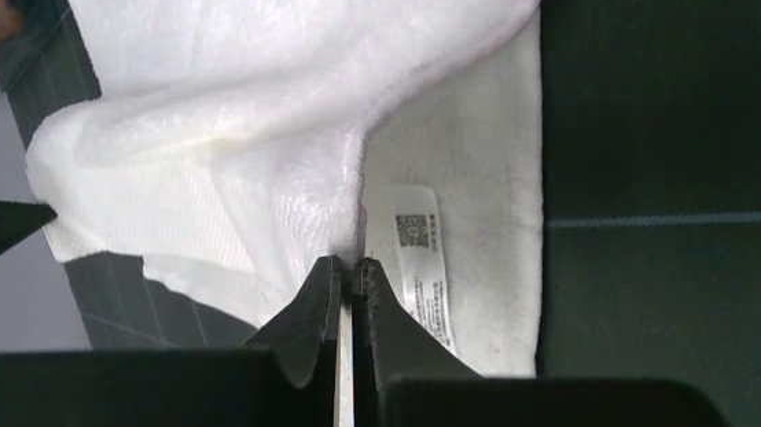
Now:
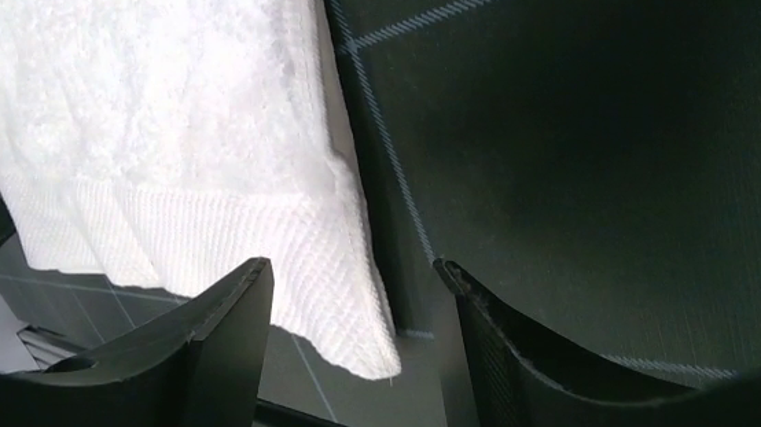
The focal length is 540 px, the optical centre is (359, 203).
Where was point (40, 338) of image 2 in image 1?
hidden
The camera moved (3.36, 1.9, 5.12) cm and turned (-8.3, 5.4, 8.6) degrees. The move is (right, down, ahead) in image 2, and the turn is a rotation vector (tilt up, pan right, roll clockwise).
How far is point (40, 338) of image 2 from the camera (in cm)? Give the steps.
Match in image 1: hidden, so can't triangulate
Depth by eye: about 68.8 cm
